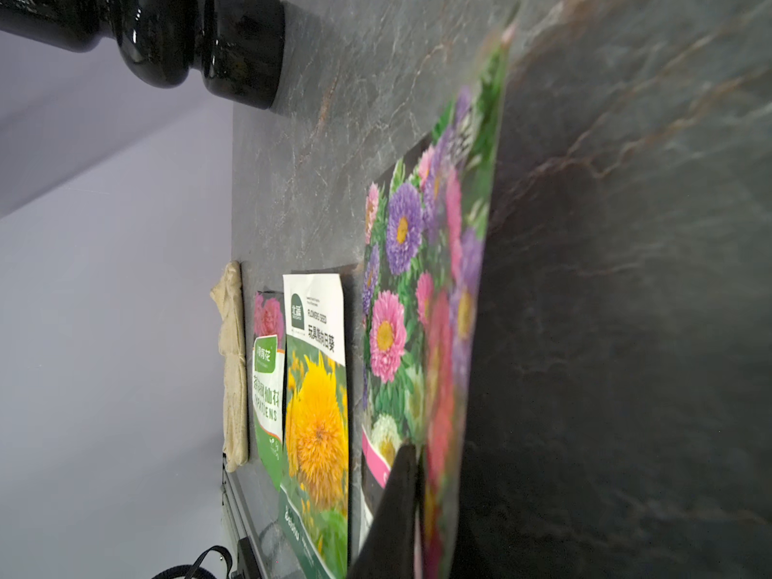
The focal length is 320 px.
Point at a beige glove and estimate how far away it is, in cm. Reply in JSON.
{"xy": [228, 290], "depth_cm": 44.8}
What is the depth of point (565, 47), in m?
0.075
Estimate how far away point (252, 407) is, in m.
0.383
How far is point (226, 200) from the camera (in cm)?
56.9
